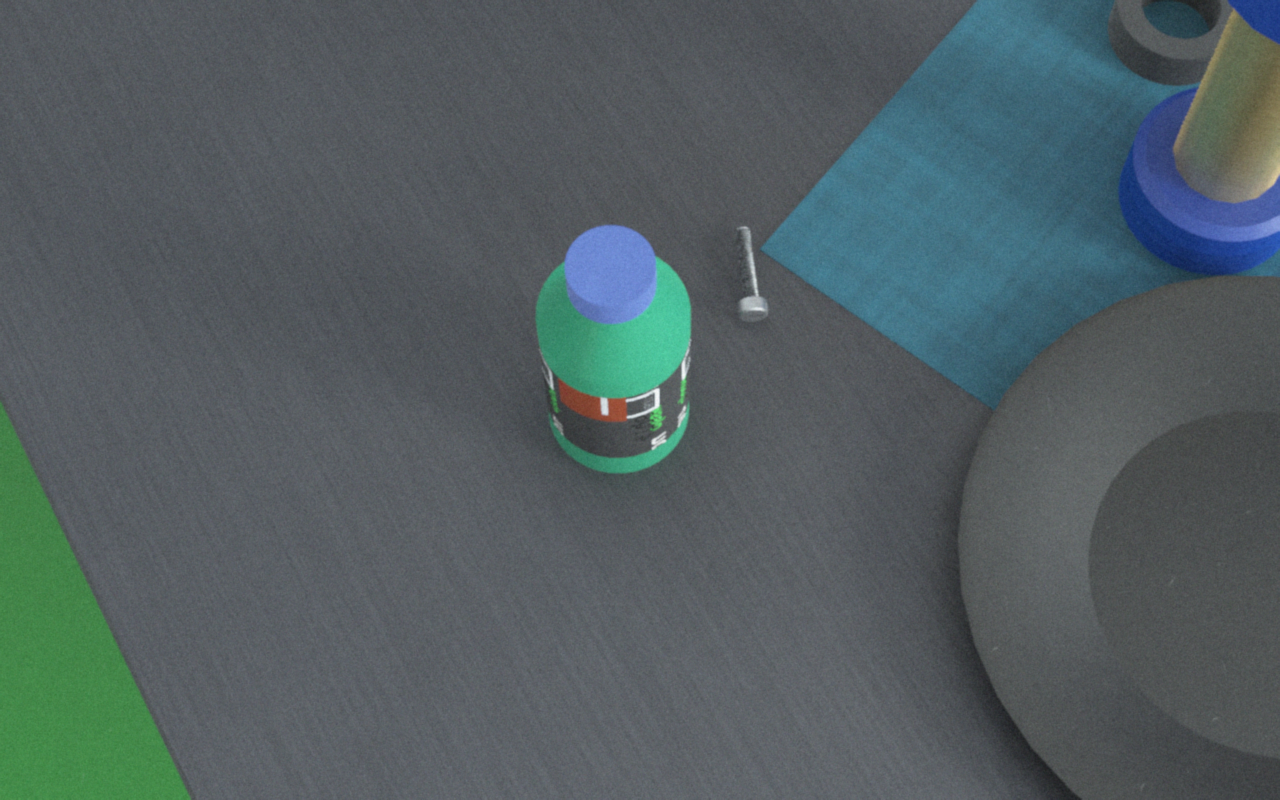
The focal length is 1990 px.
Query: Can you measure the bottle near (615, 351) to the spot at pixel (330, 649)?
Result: 6 inches.
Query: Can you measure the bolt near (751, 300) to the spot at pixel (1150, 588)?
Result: 7 inches.
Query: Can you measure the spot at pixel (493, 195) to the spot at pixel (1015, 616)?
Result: 10 inches.
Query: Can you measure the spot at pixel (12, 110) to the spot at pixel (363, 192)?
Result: 6 inches.
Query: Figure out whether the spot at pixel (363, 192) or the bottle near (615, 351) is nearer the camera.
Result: The bottle near (615, 351).
